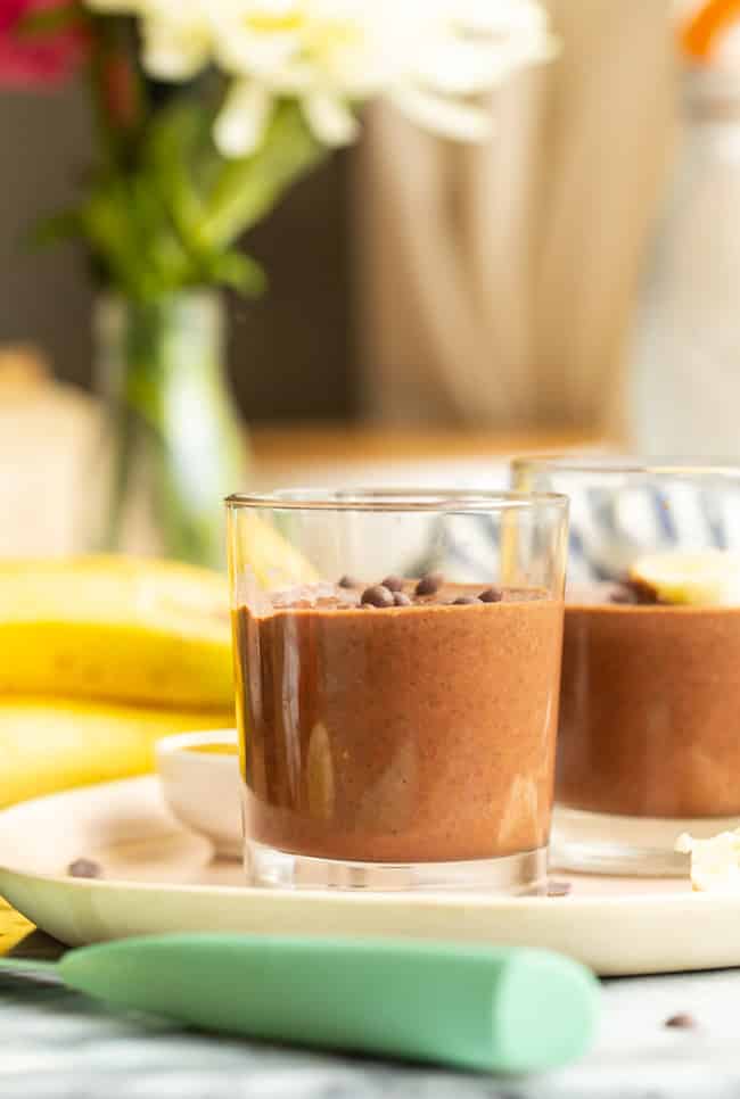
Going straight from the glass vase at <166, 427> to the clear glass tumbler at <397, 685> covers 51.8 centimeters.
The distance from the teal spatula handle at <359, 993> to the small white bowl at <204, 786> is 19.6 centimeters.
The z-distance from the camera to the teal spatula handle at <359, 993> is 54.9 centimeters.
